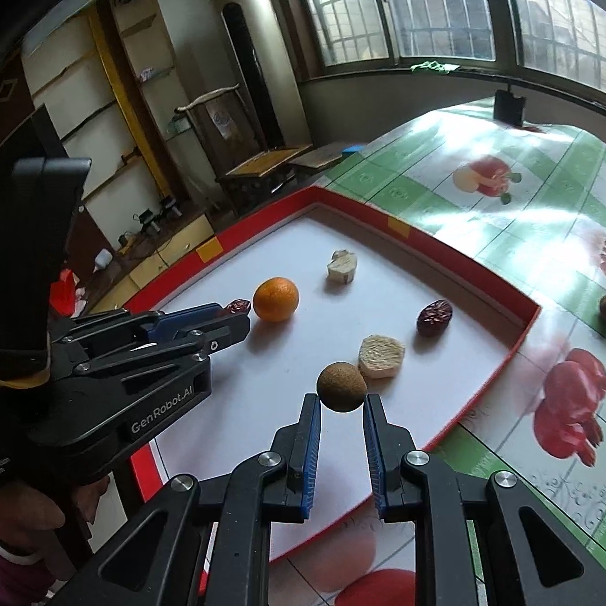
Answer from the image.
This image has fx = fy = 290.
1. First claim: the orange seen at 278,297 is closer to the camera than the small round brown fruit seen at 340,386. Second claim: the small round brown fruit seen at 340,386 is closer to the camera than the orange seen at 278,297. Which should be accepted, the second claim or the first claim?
The second claim
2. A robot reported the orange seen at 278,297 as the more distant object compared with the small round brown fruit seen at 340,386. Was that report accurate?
Yes
